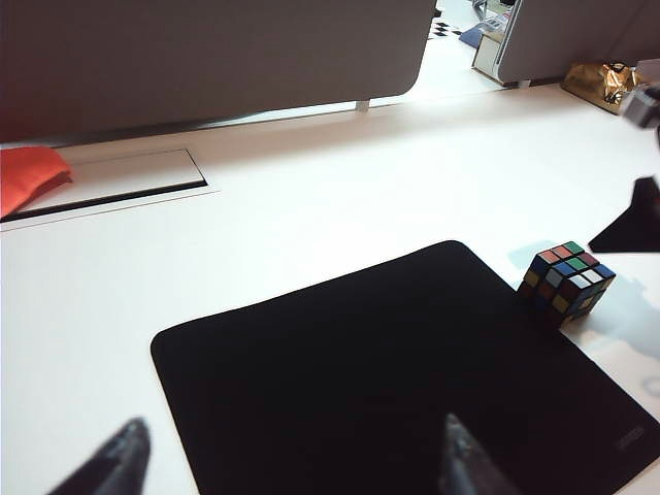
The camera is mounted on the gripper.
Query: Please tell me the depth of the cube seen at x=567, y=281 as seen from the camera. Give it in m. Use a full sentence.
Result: The estimated depth of the cube seen at x=567, y=281 from the camera is 0.457 metres.
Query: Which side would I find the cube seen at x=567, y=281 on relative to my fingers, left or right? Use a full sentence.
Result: For alignment with the cube seen at x=567, y=281, the direction of travel is right.
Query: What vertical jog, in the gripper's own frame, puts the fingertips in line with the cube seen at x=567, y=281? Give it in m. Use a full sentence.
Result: The gripper's vertical error to the cube seen at x=567, y=281, expressed in its own frame, is 0.170 metres down.
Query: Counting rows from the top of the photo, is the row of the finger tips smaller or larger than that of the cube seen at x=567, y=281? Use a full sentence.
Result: The row number is larger for the finger tips.
